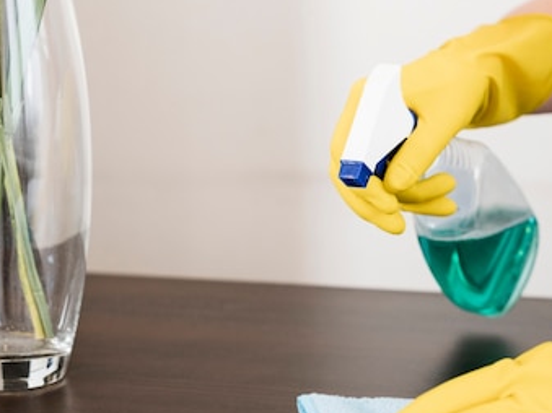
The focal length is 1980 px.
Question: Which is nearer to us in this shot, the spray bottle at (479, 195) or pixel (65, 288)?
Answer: pixel (65, 288)

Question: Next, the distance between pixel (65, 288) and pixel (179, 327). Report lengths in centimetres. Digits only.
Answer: 16.4

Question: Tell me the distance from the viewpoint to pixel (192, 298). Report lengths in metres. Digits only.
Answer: 1.393

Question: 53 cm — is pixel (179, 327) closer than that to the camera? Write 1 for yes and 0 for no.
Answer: 0

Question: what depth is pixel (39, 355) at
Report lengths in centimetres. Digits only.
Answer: 117.1

